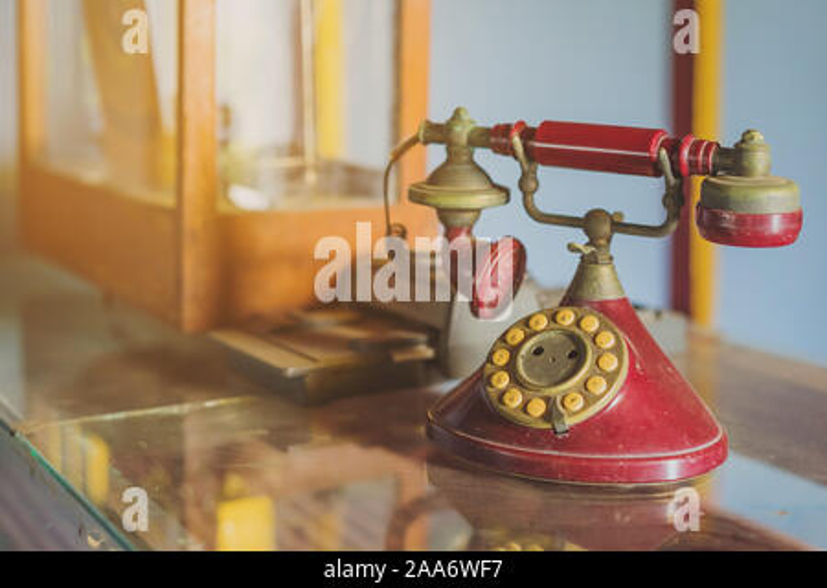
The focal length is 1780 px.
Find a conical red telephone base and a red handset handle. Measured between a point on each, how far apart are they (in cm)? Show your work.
Conical red telephone base: at (601, 441), depth: about 99.9 cm
Red handset handle: at (607, 147), depth: about 104.2 cm
Gap in the image plane: about 16.8 cm
Depth gap = 104.2 - 99.9 = 4.3 cm
Total distance = sqrt(gap in the image plane^2 + depth gap^2) = sqrt(16.8^2 + 4.3^2) = 17.3 cm
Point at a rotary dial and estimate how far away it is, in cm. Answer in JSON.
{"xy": [555, 368], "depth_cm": 101.8}
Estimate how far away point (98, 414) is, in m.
1.154
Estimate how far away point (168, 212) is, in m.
1.261
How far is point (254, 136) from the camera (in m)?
1.361
